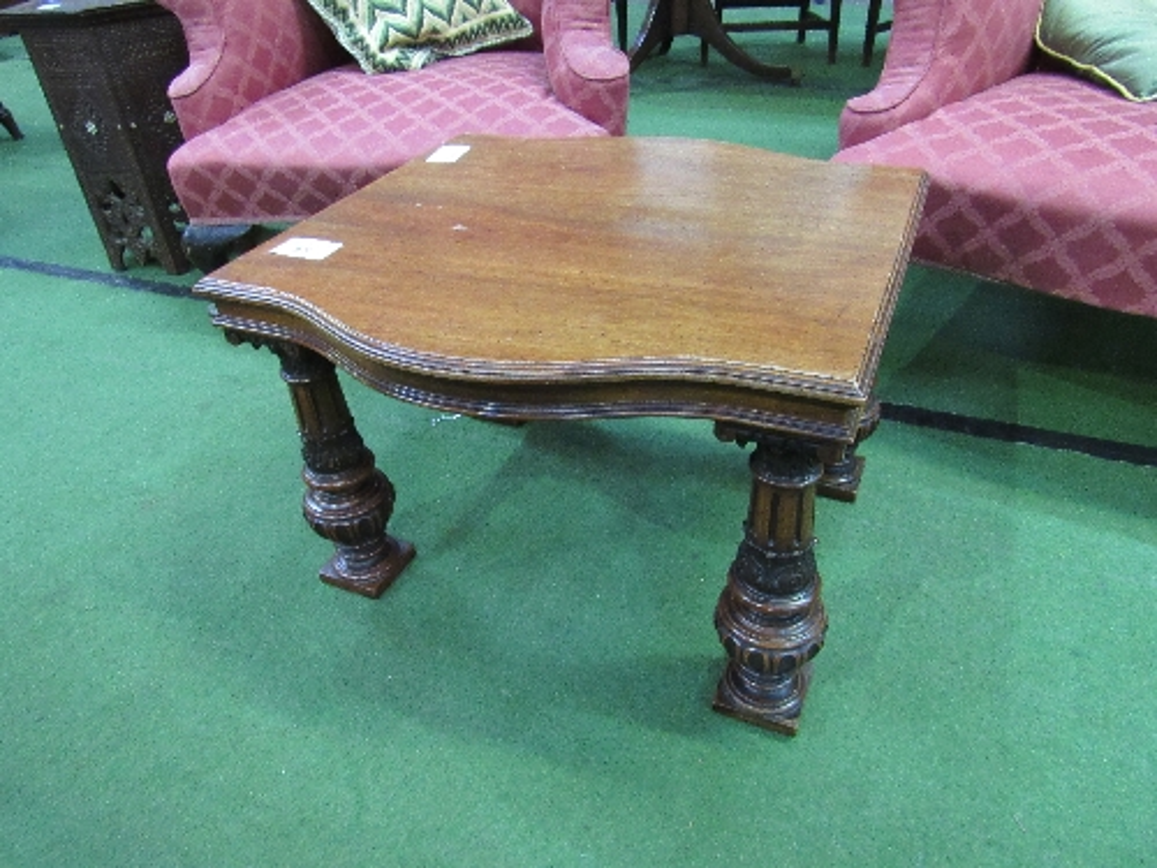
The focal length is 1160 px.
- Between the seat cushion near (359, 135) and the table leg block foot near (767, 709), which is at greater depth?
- the seat cushion
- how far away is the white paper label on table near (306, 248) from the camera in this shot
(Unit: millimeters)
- 1260 millimeters
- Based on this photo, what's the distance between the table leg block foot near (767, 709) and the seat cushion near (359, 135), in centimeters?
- 105.8 centimeters
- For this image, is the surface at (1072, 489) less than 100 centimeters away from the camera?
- no
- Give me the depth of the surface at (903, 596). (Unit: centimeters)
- 139.8 centimeters
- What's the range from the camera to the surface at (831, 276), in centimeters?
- 114.0 centimeters
